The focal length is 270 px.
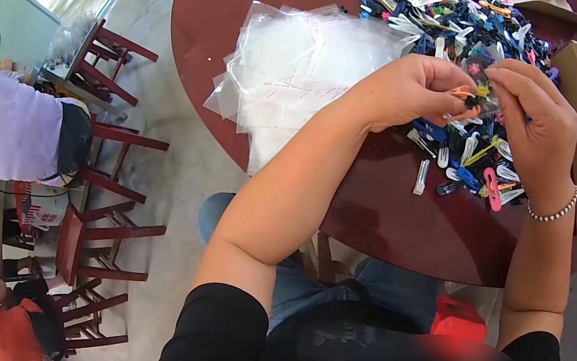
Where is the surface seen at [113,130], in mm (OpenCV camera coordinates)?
(-947, -263, 1209)

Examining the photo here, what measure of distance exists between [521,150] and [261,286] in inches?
11.43

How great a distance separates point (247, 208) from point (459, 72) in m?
0.266

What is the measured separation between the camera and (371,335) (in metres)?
0.247

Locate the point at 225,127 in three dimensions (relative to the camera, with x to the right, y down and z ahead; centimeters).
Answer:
(-8.9, -7.4, 36.8)

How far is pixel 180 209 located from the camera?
51.16 inches

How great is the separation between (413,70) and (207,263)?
290mm

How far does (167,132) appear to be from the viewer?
55.73 inches

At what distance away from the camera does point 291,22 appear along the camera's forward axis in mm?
362

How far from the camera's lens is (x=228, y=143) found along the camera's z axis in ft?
1.200

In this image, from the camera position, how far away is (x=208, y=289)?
0.824ft

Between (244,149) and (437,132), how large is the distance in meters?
0.249

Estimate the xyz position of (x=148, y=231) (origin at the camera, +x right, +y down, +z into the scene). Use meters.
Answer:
(-0.695, 0.242, 1.187)

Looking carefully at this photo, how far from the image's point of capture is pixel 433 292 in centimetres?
49.9

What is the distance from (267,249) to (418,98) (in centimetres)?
21.7

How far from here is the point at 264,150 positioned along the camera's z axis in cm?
34.5

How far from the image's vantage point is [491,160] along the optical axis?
10.88 inches
